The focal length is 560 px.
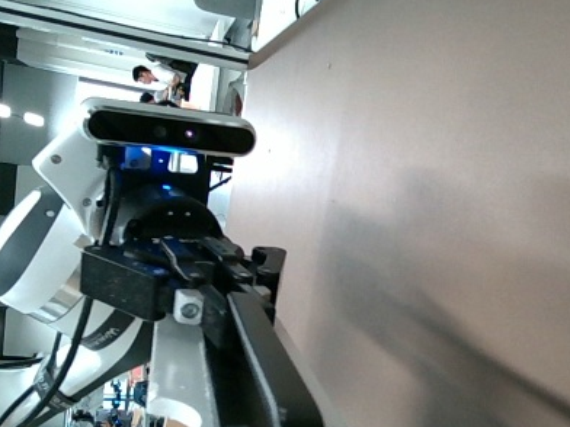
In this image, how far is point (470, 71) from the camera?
36.7cm

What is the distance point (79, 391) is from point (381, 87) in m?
0.373

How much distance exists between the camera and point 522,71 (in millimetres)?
311

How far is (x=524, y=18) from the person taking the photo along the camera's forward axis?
12.53 inches

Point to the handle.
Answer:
[272,372]

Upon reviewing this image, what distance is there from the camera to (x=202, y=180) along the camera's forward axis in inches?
13.83

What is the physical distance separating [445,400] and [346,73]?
1.276 feet

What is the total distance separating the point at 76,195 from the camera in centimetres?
36.2

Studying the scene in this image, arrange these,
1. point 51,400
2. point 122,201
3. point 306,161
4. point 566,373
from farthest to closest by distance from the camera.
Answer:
point 306,161, point 51,400, point 122,201, point 566,373

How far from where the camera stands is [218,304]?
0.227 metres

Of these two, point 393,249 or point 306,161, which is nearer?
point 393,249

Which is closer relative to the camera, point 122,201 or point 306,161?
point 122,201

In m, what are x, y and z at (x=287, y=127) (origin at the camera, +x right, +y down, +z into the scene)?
(0.005, -0.129, 0.866)

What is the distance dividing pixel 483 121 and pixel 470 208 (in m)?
0.054

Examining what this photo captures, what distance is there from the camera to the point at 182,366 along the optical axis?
0.720ft

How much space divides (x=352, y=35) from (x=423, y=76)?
0.679 feet

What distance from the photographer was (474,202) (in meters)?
0.339

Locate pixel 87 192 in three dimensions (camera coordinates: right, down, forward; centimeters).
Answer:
(-12.2, -1.3, 36.3)
